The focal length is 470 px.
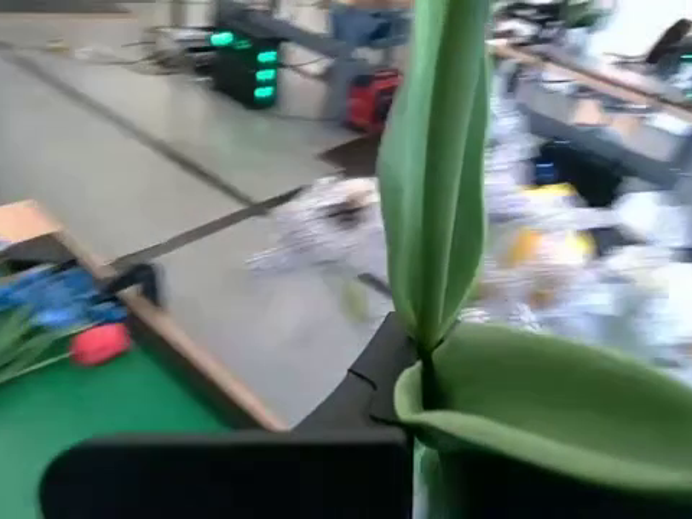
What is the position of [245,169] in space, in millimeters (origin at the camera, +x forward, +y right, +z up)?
(2715, -570, 516)

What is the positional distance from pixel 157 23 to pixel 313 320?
12.877 feet

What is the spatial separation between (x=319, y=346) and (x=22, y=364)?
1342 millimetres

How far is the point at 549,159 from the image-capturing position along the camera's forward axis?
8.604 ft

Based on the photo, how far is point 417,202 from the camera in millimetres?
90

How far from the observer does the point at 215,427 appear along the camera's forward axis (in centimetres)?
44.2

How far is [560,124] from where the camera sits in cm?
279.1

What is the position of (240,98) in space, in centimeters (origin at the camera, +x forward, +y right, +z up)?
(357.8, -79.7, 121.6)

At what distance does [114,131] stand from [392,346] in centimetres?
310.2

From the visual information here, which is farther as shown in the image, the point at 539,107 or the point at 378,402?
the point at 539,107

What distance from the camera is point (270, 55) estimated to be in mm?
3371

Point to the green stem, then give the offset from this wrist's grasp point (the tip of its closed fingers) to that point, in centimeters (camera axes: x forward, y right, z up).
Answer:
(437, 172), offset (-2.1, 0.1, 3.5)

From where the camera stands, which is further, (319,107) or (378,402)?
(319,107)

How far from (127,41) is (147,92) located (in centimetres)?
115.6

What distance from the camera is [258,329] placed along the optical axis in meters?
1.766

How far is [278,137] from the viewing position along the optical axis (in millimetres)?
3159

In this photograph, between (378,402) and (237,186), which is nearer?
(378,402)

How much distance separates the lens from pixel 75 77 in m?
3.327
